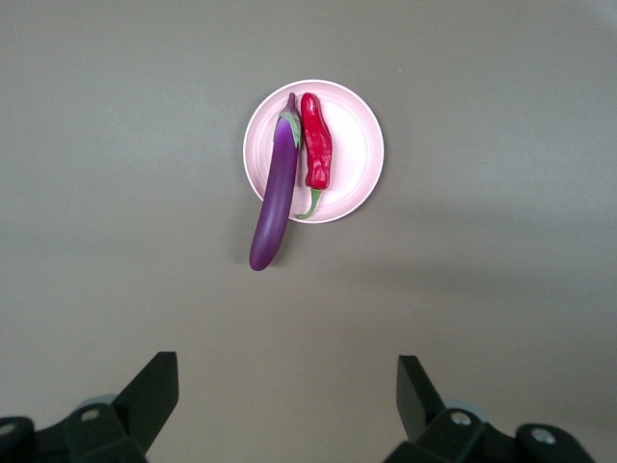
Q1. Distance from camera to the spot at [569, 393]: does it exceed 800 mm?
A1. no

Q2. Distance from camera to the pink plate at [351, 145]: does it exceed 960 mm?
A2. no

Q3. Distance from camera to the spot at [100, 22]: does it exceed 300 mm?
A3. yes

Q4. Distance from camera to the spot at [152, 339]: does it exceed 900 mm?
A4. no

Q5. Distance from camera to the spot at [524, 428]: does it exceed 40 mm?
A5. yes

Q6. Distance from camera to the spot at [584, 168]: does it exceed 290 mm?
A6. yes

